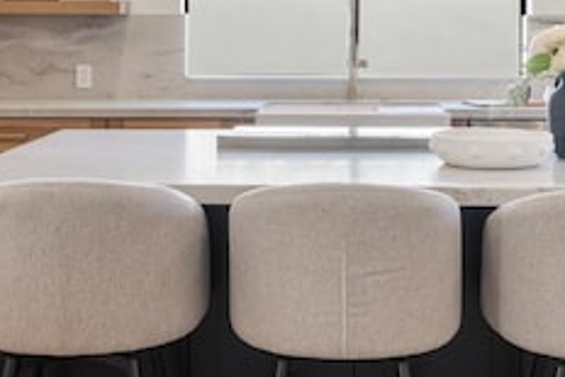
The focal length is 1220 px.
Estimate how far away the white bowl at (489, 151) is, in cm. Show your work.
Endpoints: (430, 148), (551, 148)
True size ≈ 33.3 cm
Size in pixels = 551 − 430 = 121 px
Depth = focal length × true size / size in pixels = 1220 × 33.3 / 121 = 335.8 cm
